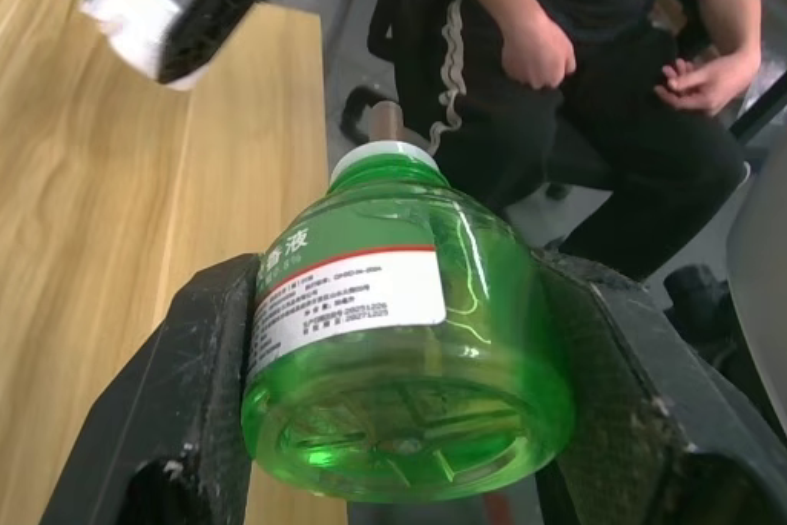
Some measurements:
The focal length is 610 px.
how wide the green liquid bottle is? Report lengths in mm. Tell me briefly.
=> Side to side, the width of the green liquid bottle is about 38 millimetres.
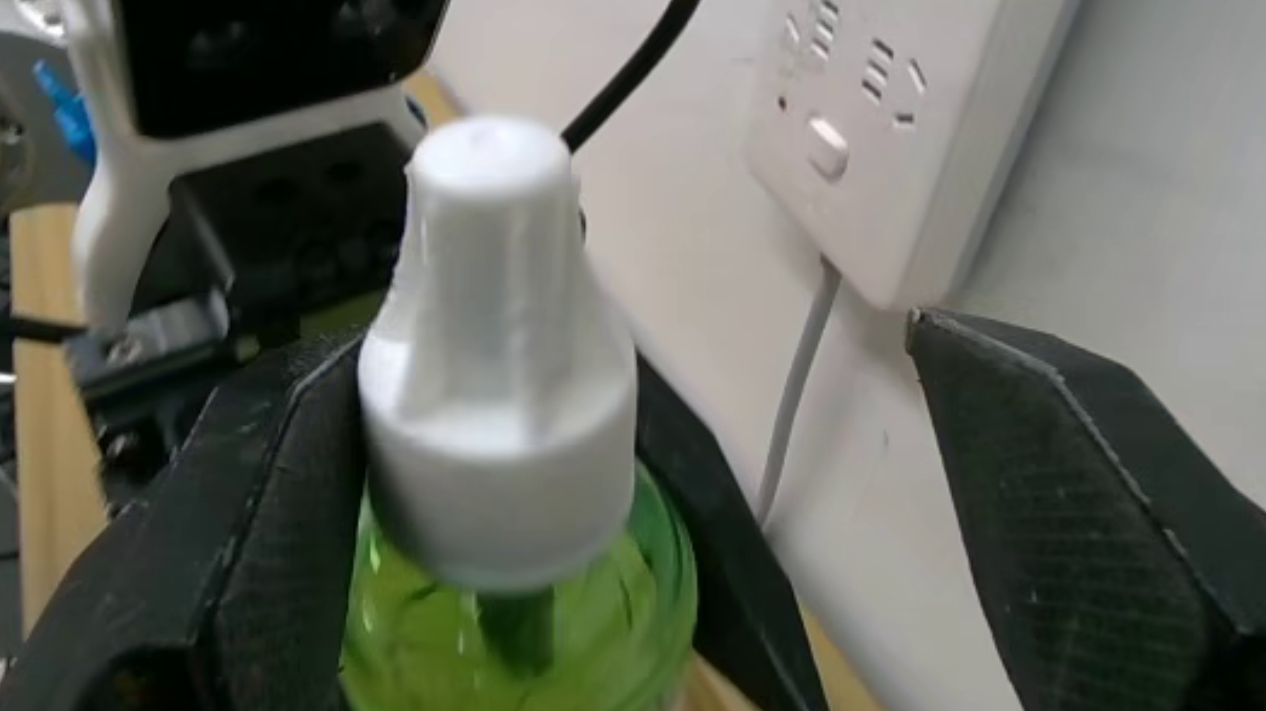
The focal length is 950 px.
how wide the white cap is? Report lengths in mm. Tell me briefly.
=> Side to side, the width of the white cap is about 28 millimetres.
